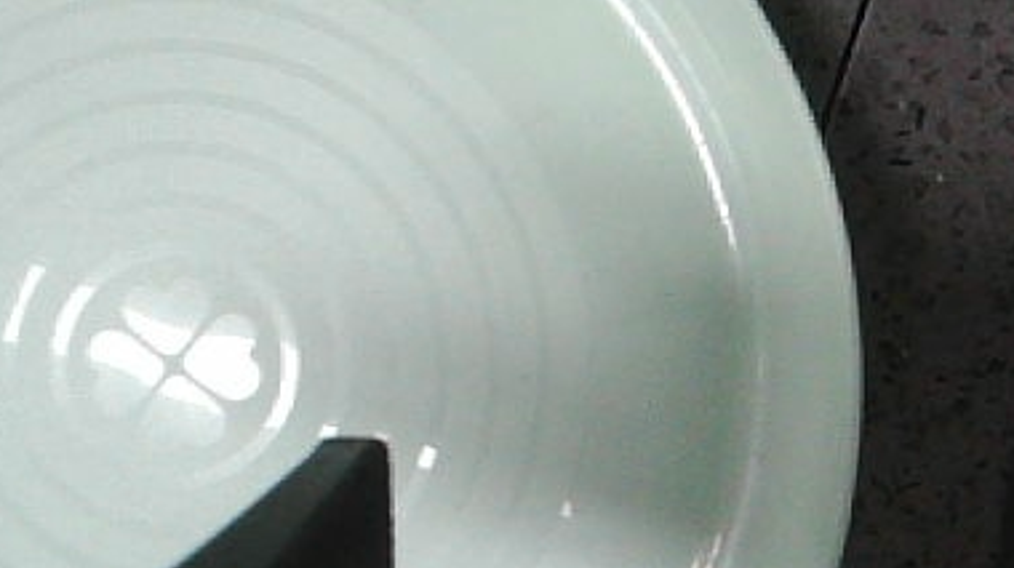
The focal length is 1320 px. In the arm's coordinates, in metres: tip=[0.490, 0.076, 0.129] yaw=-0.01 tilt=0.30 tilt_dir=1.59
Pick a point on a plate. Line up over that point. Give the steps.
Plate: pixel (313, 92)
Going straight down, the gripper lands at: (703, 379)
Gap right in the picture ~ -0.056 m
Gap up in the picture ~ 0.039 m
Picture right, in the arm's axes = (cos(yaw), sin(yaw)) = (cos(-0.01), sin(-0.01)) = (1.000, -0.010)
Picture up, in the arm's axes = (-sin(yaw), cos(yaw)) = (0.010, 1.000)
Move = gap right * picture right + gap up * picture up = -0.056 * (1.000, -0.010) + 0.039 * (0.010, 1.000) = (-0.056, 0.040) m
New position = tip + move = (0.490, 0.076) + (-0.056, 0.040) = (0.434, 0.116) m
Distance to move = sqrt((-0.056)**2 + 0.040**2) = 0.069 m
Already lined up (within 0.02 m)? 0.069 >= 0.02, so no
